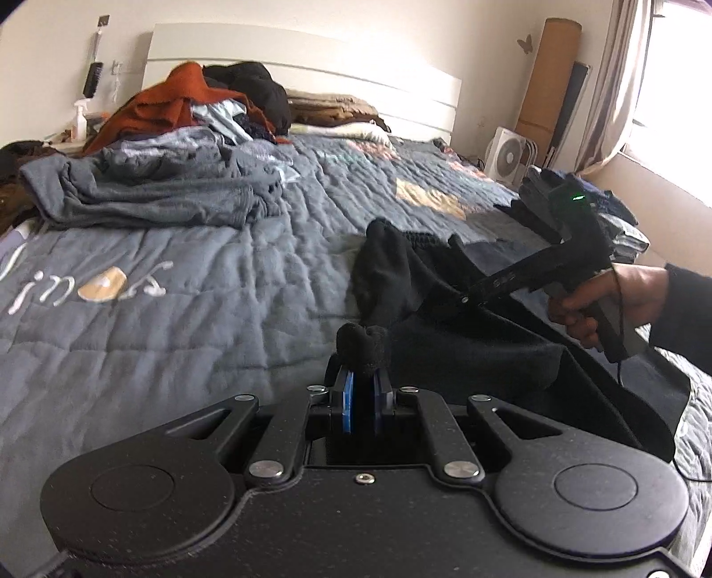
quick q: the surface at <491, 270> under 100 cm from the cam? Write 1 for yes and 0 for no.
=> 1
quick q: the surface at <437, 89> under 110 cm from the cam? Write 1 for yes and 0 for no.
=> 0
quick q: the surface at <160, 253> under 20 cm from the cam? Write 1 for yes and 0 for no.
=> 0
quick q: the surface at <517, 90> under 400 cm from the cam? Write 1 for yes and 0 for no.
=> 1
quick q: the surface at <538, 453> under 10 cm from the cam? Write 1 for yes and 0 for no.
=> 1
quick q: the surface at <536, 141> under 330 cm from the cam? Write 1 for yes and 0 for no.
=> 1
